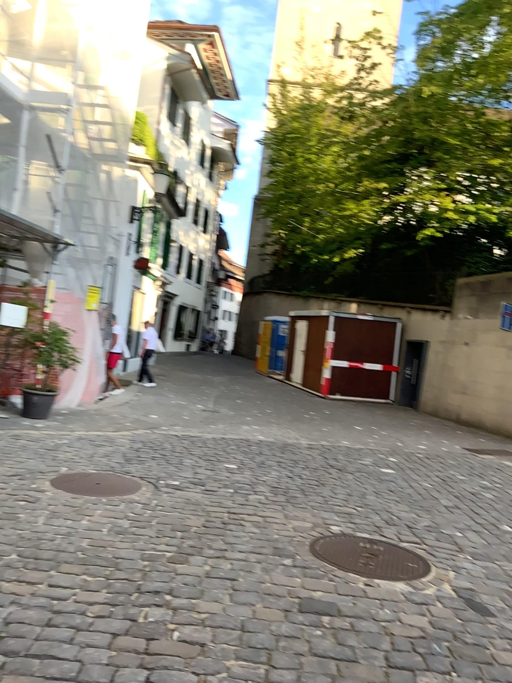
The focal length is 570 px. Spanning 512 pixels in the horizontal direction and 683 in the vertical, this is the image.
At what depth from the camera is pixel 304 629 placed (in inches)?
102

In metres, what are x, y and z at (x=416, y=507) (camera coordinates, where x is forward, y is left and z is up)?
(4.86, -1.37, -1.48)

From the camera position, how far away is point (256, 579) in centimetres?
308

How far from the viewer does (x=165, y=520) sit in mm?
3869

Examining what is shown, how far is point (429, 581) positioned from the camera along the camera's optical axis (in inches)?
130

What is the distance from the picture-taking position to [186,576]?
303cm

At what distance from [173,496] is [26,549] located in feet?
4.57

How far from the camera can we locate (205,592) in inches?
113

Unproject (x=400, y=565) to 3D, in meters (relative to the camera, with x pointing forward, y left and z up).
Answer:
(3.42, -0.87, -1.39)

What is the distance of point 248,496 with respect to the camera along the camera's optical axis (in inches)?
183

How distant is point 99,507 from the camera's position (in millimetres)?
3986

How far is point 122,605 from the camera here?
265 cm

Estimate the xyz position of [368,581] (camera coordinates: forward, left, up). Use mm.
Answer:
(3217, -639, -1399)

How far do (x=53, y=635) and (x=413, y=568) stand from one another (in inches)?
81.4
